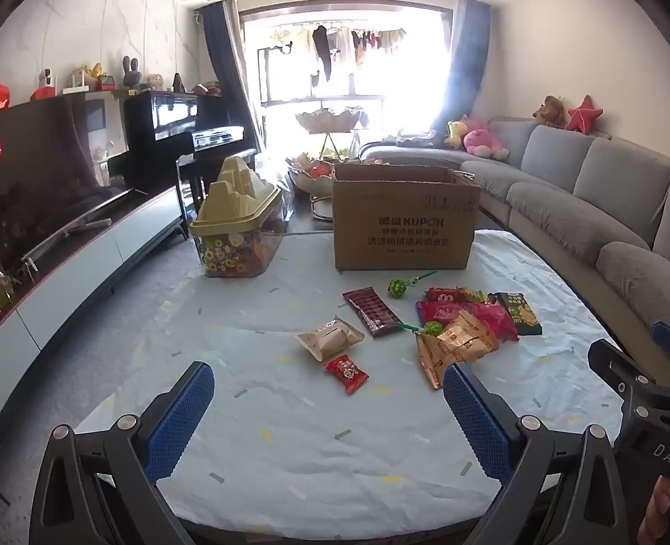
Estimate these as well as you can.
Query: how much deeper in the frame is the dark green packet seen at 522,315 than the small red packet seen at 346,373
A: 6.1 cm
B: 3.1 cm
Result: A
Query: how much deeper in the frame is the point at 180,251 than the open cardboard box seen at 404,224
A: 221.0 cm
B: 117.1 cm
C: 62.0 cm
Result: B
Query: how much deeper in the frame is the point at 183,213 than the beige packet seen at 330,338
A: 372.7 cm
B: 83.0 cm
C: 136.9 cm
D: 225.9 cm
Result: C
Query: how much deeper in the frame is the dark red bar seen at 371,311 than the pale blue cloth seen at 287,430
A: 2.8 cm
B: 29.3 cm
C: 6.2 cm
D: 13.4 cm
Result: D
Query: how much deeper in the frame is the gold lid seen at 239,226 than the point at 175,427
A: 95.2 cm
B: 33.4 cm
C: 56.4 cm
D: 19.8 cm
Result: B
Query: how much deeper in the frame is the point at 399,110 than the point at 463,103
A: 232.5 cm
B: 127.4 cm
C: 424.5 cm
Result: B
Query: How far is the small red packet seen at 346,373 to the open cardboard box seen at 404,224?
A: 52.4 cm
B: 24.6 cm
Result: B
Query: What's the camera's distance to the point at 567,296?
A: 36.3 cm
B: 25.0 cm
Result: A
